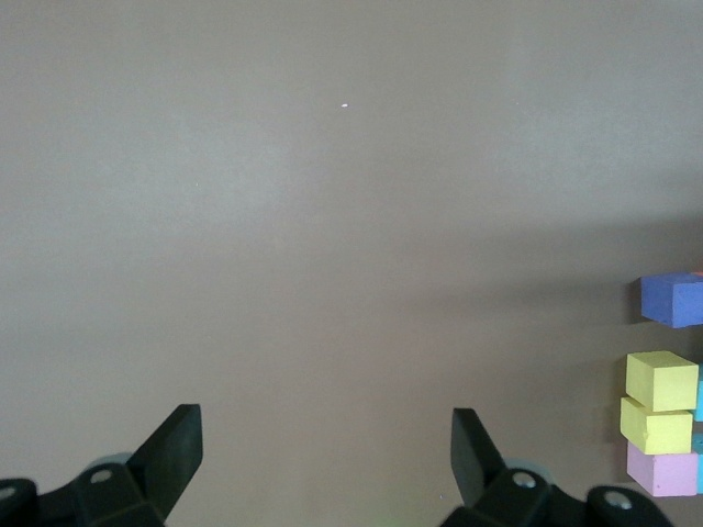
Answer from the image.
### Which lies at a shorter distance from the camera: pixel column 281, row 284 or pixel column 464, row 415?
pixel column 464, row 415

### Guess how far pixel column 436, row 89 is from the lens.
~576 millimeters

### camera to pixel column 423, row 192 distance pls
~598 millimeters

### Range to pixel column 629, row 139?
~583 millimeters

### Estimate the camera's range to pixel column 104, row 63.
~576 millimeters

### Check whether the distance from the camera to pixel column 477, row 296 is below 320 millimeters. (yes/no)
no

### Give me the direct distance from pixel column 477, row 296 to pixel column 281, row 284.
~285 millimeters

